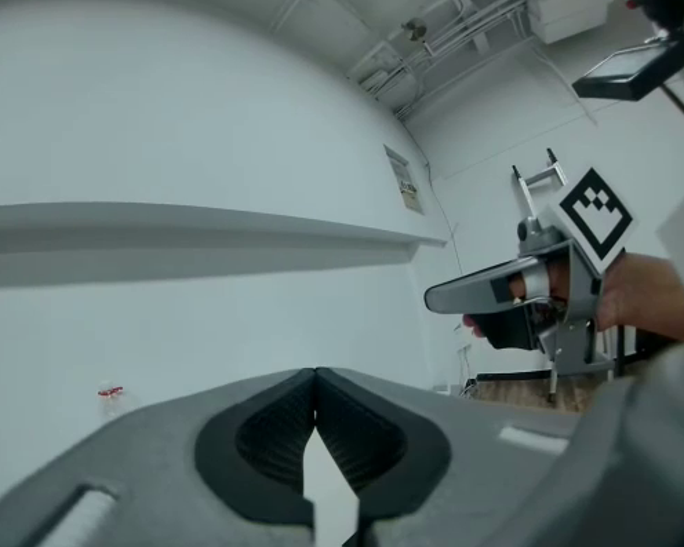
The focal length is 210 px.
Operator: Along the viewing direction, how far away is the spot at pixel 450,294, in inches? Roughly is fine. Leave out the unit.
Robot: 7
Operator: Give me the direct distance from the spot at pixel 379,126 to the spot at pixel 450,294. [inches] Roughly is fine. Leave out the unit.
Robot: 70
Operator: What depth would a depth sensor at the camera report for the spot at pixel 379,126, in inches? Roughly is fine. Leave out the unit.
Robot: 57
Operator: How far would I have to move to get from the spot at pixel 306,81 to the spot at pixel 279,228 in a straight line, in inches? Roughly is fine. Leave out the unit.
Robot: 38
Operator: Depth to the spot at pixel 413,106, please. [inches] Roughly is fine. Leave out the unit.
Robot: 73
